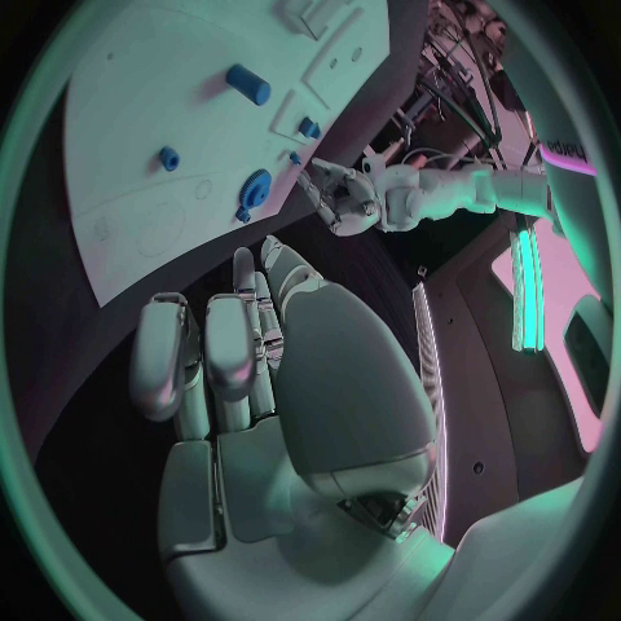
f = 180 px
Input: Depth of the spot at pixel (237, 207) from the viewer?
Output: approx. 25.1 cm
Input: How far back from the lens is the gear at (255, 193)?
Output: approx. 23.7 cm
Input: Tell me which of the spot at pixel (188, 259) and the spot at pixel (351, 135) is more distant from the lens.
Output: the spot at pixel (351, 135)
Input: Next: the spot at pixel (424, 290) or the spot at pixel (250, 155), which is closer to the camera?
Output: the spot at pixel (250, 155)
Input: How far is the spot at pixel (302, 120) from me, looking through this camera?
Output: approx. 19.5 cm
